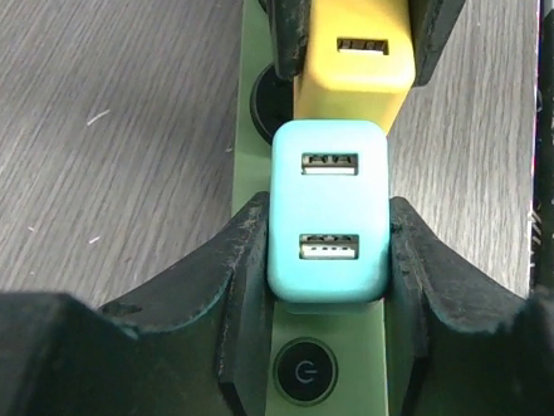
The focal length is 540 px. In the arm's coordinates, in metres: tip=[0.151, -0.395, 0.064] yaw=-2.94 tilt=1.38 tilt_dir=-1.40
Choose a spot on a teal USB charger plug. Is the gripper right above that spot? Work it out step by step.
Teal USB charger plug: pixel (329, 194)
Spot straight below the gripper: (325, 209)
Error right in the picture: about -0.003 m
Error up in the picture: about -0.010 m, ignoring height (the point only appears above the landing spot because of the viewpoint)
Picture right, in the arm's axes = (cos(yaw), sin(yaw)) = (cos(-2.94), sin(-2.94)) = (-0.980, -0.200)
Picture up, in the arm's axes = (-sin(yaw), cos(yaw)) = (0.200, -0.980)
Move = error right * picture right + error up * picture up = -0.003 * (-0.980, -0.200) + (-0.010) * (0.200, -0.980) = (0.001, 0.010) m
Goal = tip + move = (0.151, -0.395) + (0.001, 0.010) = (0.152, -0.385) m
Distance to move = sqrt(0.001^2 + 0.010^2) = 0.010 m
Lined up (within 0.02 m)? 0.010 < 0.02, so yes
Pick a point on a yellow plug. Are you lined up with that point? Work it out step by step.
Yellow plug: pixel (359, 71)
Spot straight below the gripper: (325, 209)
Error right in the picture: about 0.003 m
Error up in the picture: about 0.018 m
Picture right, in the arm's axes = (cos(yaw), sin(yaw)) = (cos(-2.94), sin(-2.94)) = (-0.980, -0.200)
Picture up, in the arm's axes = (-sin(yaw), cos(yaw)) = (0.200, -0.980)
Move = error right * picture right + error up * picture up = 0.003 * (-0.980, -0.200) + 0.018 * (0.200, -0.980) = (0.001, -0.018) m
Goal = tip + move = (0.151, -0.395) + (0.001, -0.018) = (0.152, -0.413) m
Distance to move = sqrt(0.001^2 + (-0.018)^2) = 0.018 m
Lined up (within 0.02 m)? 0.018 < 0.02, so yes
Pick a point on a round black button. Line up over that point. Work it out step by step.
Round black button: pixel (303, 361)
Spot straight below the gripper: (325, 209)
Error right in the picture: about -0.003 m
Error up in the picture: about -0.037 m
Picture right, in the arm's axes = (cos(yaw), sin(yaw)) = (cos(-2.94), sin(-2.94)) = (-0.980, -0.200)
Picture up, in the arm's axes = (-sin(yaw), cos(yaw)) = (0.200, -0.980)
Move = error right * picture right + error up * picture up = -0.003 * (-0.980, -0.200) + (-0.037) * (0.200, -0.980) = (-0.004, 0.037) m
Goal = tip + move = (0.151, -0.395) + (-0.004, 0.037) = (0.147, -0.358) m
Distance to move = sqrt((-0.004)^2 + 0.037^2) = 0.037 m
Lined up before the move (within 0.02 m)? 0.037 >= 0.02, so no
